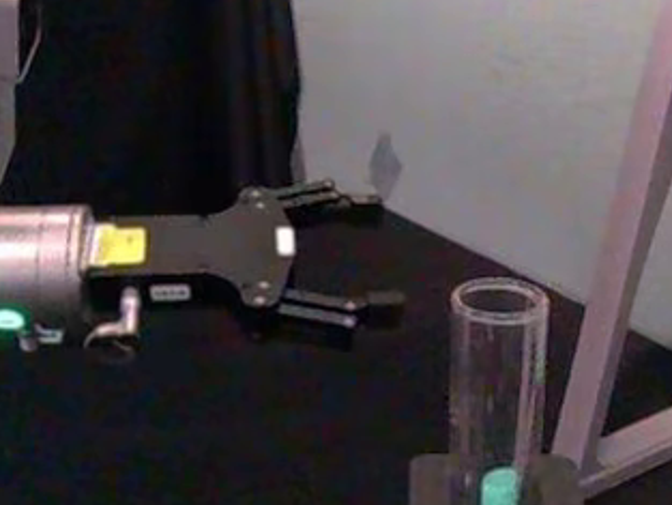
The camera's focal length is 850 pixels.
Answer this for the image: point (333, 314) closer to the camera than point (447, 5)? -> yes
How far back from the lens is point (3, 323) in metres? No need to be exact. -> around 0.42 m
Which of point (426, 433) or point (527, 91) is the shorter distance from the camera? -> point (426, 433)
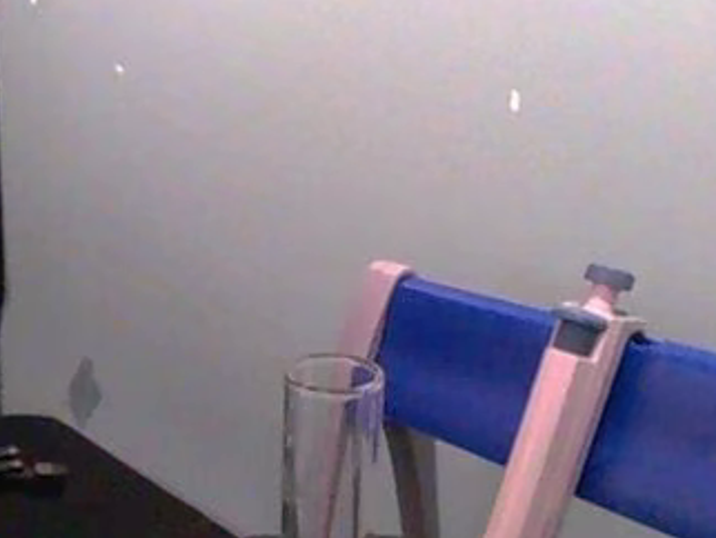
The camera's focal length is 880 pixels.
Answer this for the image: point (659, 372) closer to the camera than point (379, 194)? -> yes
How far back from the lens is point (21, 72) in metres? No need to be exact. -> around 0.94 m
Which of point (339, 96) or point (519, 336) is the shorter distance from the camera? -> point (519, 336)
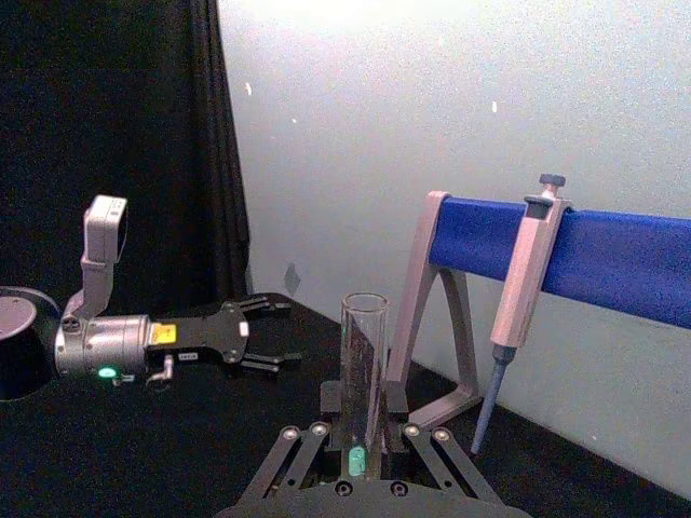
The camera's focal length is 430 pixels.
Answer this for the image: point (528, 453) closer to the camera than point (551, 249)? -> no
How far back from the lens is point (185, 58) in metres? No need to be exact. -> around 0.94 m
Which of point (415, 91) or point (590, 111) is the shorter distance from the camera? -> point (590, 111)
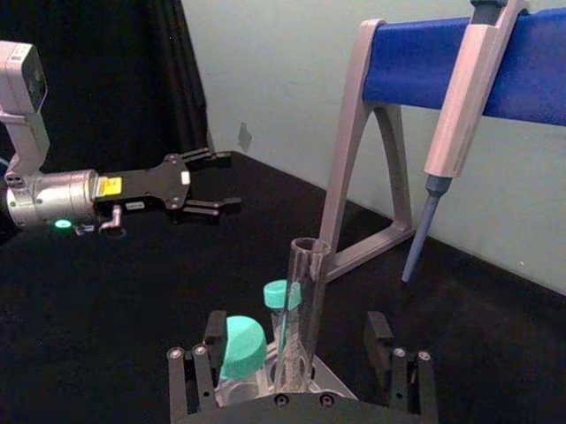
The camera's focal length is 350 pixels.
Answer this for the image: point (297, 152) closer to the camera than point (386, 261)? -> no
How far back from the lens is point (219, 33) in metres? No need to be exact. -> around 0.77 m
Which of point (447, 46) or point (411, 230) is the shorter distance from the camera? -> point (447, 46)
